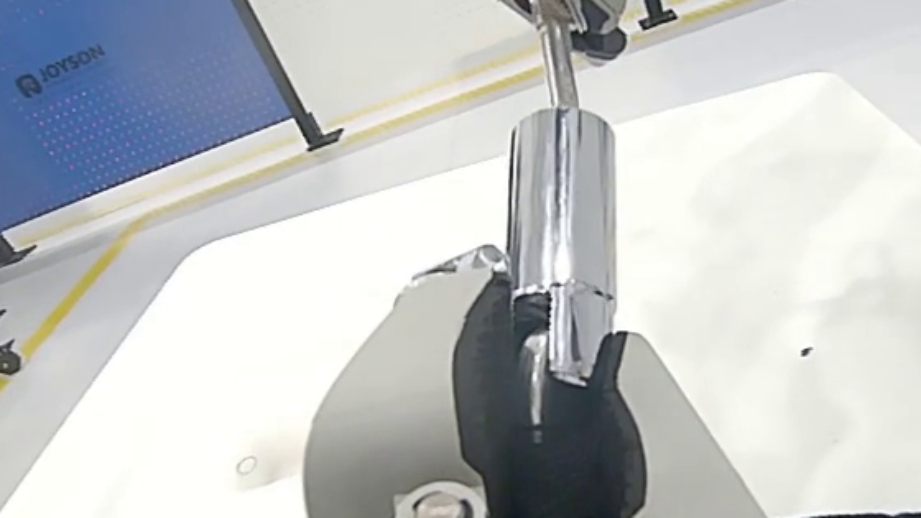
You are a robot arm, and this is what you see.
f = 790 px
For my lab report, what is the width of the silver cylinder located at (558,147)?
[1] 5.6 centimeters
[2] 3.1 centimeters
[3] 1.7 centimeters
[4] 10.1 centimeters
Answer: [3]
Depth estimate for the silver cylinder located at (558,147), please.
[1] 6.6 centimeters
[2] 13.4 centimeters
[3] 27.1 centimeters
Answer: [2]
